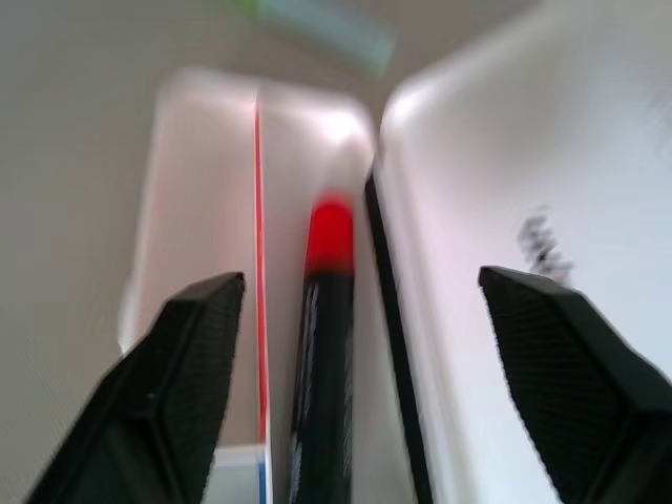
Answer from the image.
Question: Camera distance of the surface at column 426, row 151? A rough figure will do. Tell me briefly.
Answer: Maybe 163 mm.

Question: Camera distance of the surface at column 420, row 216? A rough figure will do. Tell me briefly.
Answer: Maybe 156 mm.

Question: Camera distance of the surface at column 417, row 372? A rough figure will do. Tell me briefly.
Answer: Maybe 138 mm.

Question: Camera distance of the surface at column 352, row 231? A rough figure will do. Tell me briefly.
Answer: Maybe 159 mm.

